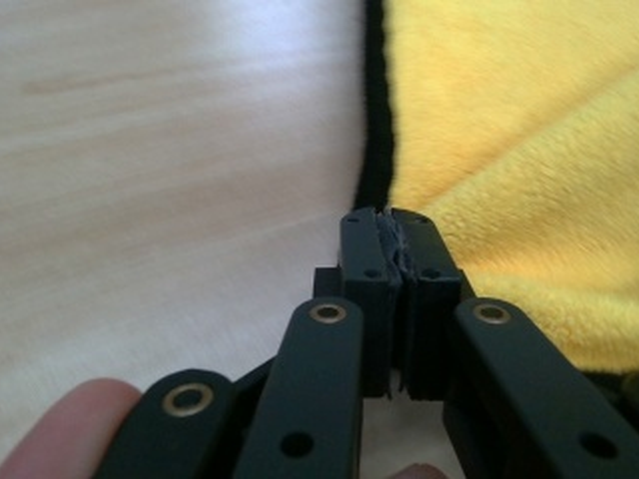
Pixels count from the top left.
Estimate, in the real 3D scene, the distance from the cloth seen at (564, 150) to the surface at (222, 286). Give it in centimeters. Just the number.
9.8
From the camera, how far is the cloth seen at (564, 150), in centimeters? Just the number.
11.4
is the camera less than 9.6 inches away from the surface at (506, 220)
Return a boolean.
true
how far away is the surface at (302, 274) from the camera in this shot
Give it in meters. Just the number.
0.117
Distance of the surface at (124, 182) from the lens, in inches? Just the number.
5.1
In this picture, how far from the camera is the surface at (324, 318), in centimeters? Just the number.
7.3
